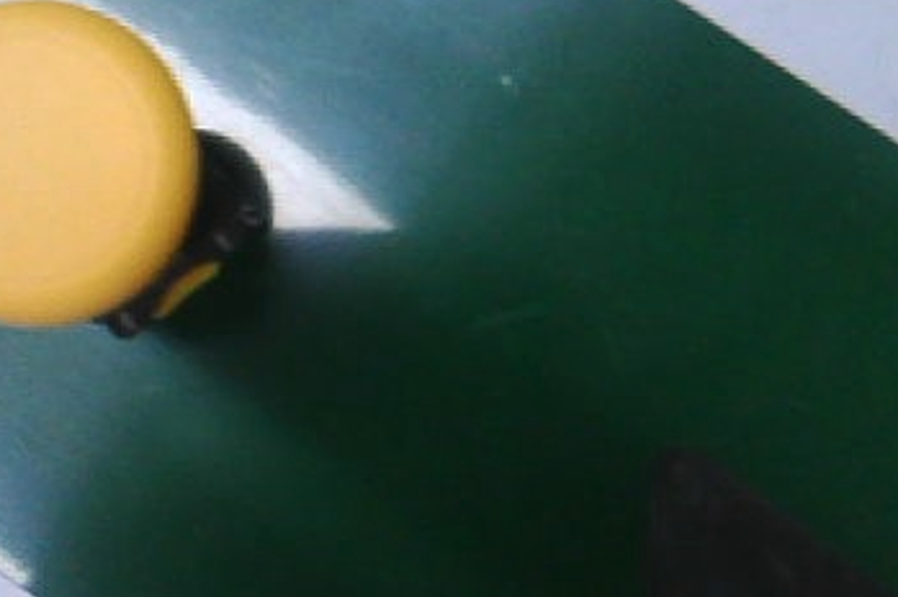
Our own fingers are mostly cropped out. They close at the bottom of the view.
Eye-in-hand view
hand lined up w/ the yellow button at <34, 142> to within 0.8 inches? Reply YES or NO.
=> NO
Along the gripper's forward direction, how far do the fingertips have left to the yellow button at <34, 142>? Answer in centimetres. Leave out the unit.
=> 1.8
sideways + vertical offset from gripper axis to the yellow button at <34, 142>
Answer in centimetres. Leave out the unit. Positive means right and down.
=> (-2.7, -3.5)
